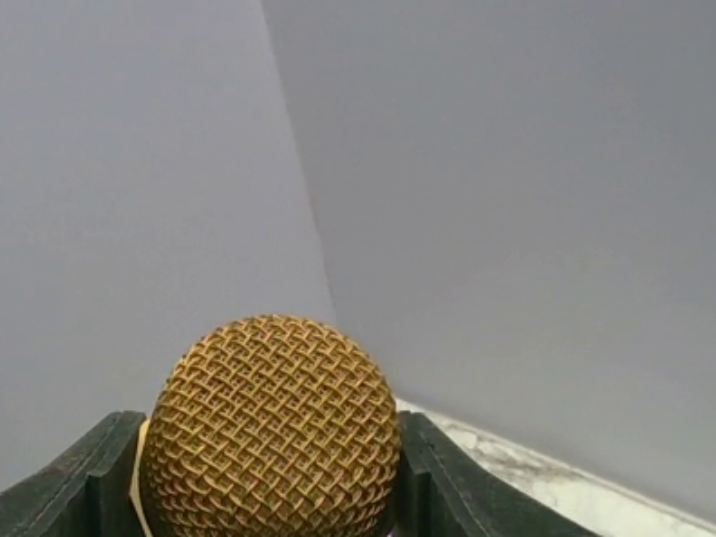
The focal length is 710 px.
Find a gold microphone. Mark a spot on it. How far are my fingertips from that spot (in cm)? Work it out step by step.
Where the fingertips would meet: at (270, 430), depth ~ 14.9 cm
Gold microphone: at (268, 451), depth ~ 10.8 cm
Ahead = object depth - fingertip depth = 10.8 - 14.9 = -4.1 cm
Right of the fingertips ~ 0.1 cm
Down from the fingertips ~ -0.2 cm
Distance = sqrt(ahead**2 + right**2 + down**2) = sqrt((-4.1)**2 + 0.1**2 + (-0.2)**2) = 4.1 cm
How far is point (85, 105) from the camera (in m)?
0.676
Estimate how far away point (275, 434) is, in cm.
10.8
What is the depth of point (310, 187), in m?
0.915
